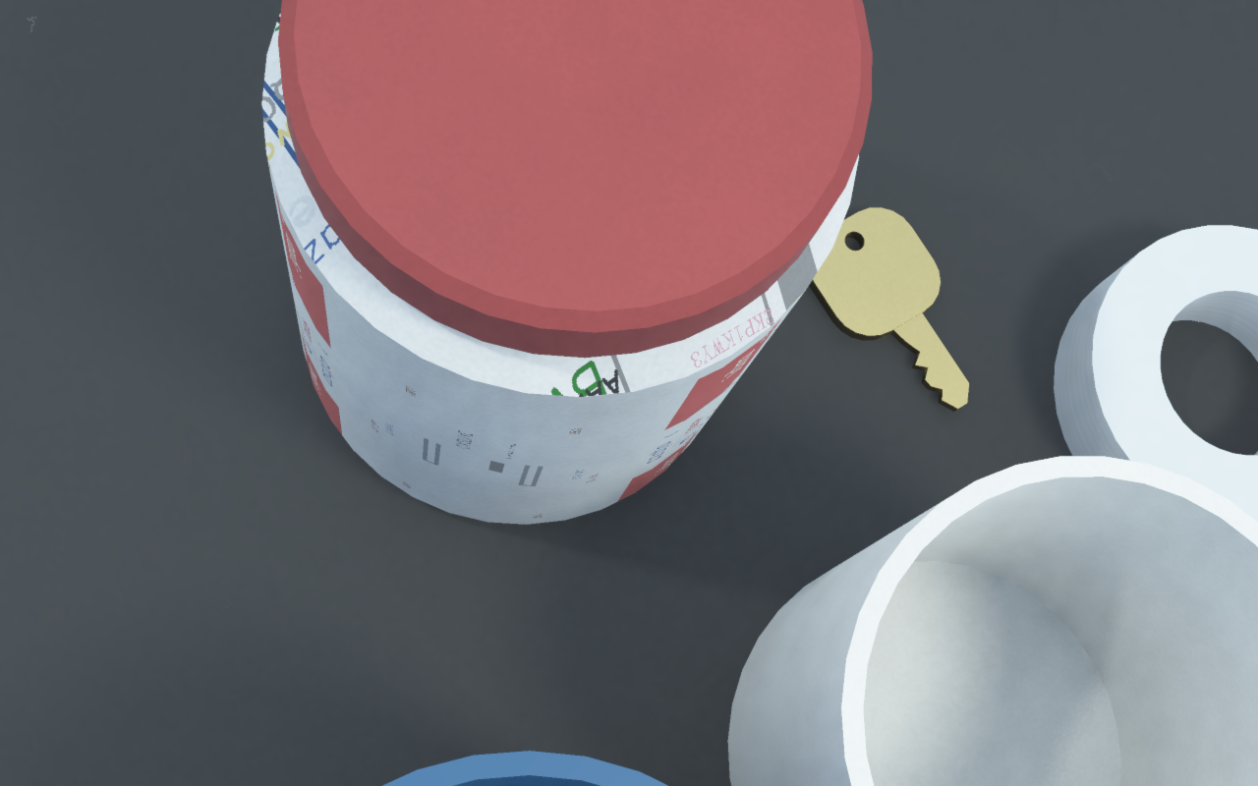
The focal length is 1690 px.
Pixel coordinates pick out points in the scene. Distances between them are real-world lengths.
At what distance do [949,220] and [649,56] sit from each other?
0.471ft

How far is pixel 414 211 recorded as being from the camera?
198 millimetres

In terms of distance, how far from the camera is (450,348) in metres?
0.213

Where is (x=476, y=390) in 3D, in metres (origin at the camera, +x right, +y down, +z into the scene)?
(-0.020, 0.000, 0.218)

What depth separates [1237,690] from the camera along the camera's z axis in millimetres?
265

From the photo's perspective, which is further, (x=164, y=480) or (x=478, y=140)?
(x=164, y=480)

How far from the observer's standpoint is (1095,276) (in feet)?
1.107

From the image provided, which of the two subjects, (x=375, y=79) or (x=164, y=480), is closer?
(x=375, y=79)

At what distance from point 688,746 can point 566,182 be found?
0.136 metres

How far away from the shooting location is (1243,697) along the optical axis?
0.264 m

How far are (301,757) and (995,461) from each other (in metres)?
0.141

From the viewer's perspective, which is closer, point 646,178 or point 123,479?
point 646,178

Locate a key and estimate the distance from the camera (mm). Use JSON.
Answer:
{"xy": [888, 295], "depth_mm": 327}

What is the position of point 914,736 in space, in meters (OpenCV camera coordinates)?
(0.052, 0.062, 0.305)

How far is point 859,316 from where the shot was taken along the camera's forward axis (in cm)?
32.5

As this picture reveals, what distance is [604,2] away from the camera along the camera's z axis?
0.208 meters

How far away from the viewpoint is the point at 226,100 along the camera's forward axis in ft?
1.057

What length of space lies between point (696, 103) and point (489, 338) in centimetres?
3.8
